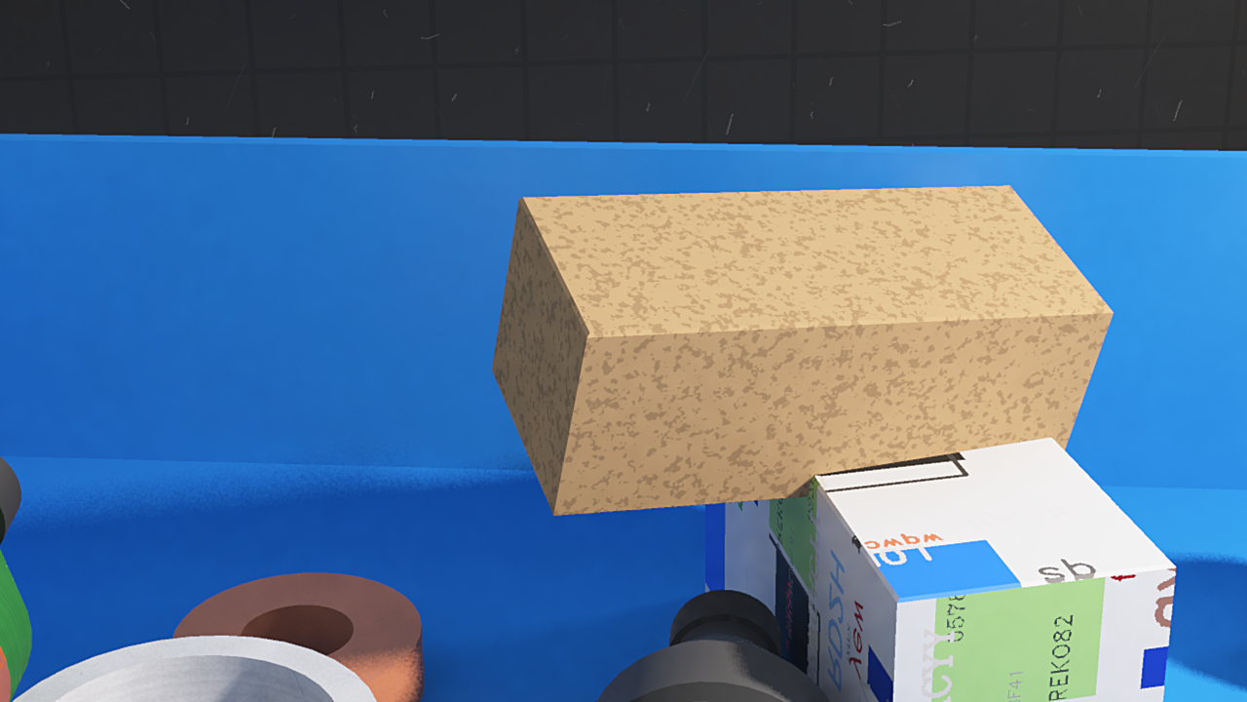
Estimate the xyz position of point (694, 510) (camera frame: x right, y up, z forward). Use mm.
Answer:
(24, -53, 724)

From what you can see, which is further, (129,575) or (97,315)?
(97,315)

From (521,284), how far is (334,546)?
0.194m

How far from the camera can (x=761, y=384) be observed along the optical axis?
521 millimetres

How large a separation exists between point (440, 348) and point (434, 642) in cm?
12.6

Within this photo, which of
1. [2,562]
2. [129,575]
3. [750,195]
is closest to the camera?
[2,562]

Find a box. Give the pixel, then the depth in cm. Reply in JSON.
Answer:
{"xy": [782, 338], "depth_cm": 51.4}

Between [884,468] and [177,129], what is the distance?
25.64 inches

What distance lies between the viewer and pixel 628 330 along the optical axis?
1.639ft

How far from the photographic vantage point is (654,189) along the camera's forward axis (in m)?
0.709

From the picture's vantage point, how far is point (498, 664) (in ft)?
2.087

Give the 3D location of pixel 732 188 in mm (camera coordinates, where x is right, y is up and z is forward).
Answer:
(35, 53, 707)

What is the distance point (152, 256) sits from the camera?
0.734m

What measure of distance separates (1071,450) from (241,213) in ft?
0.950

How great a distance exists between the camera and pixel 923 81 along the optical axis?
112.4 cm

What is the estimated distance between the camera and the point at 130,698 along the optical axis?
549 mm

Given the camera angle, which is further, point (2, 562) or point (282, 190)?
point (282, 190)

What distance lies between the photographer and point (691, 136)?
1129 mm
